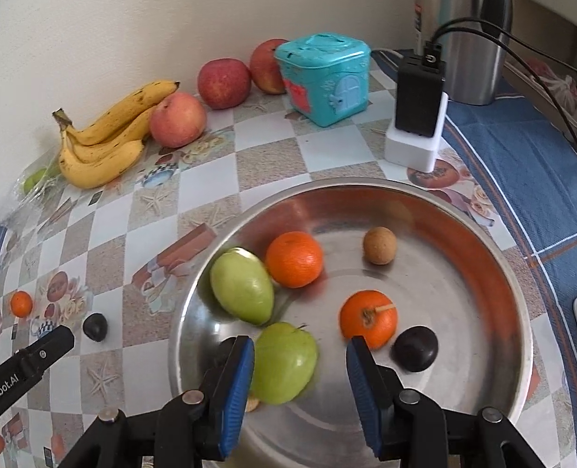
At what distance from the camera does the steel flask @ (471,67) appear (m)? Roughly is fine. About 0.26 m from the camera.
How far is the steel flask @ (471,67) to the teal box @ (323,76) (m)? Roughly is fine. About 0.20 m apart.
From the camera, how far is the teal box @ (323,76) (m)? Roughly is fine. Roughly 0.24 m.
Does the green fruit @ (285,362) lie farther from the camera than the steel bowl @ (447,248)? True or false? False.
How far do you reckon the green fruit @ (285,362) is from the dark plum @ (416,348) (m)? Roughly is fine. Around 0.08 m, point to point.
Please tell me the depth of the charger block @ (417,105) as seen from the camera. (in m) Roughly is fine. The depth is 0.20 m.
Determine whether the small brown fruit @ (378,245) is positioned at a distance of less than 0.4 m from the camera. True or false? True.
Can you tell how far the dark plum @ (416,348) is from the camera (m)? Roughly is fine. The dark plum @ (416,348) sits about 0.15 m away.
